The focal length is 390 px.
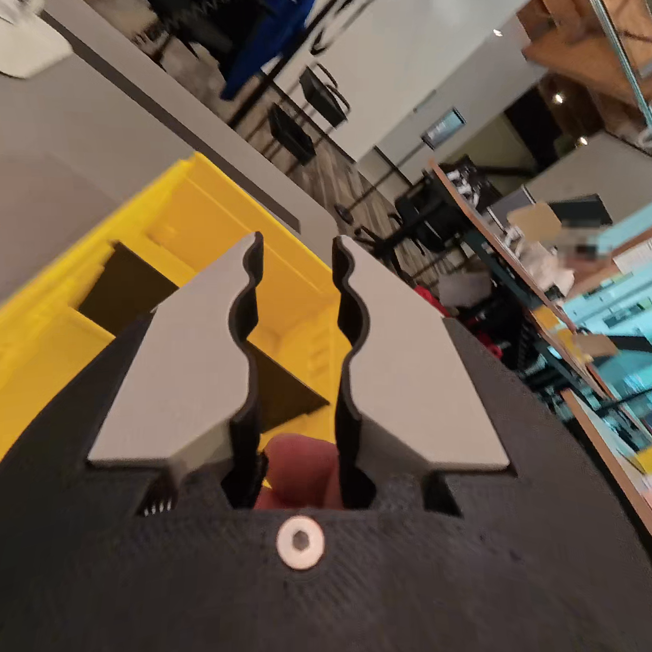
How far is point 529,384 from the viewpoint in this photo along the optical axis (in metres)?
3.99

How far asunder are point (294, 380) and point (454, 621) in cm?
25.4

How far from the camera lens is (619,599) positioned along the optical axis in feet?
0.18

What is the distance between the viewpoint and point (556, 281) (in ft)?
9.59

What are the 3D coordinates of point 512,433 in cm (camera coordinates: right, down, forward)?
(3.2, 1.8, 7.3)

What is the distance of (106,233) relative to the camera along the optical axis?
0.20 m

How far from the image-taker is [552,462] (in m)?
0.07

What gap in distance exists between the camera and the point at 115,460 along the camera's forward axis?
6.4 cm

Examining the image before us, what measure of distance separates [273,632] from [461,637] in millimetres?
20

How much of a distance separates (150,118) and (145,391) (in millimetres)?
564

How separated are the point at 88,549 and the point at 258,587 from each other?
2.2 centimetres

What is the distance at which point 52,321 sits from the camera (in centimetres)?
23.3

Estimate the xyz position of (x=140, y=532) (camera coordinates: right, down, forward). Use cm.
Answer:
(-2.4, 2.6, 5.3)

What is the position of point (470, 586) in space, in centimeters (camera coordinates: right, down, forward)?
(1.7, 3.0, 5.2)

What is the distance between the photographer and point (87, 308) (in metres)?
0.27

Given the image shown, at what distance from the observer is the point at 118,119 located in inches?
17.13
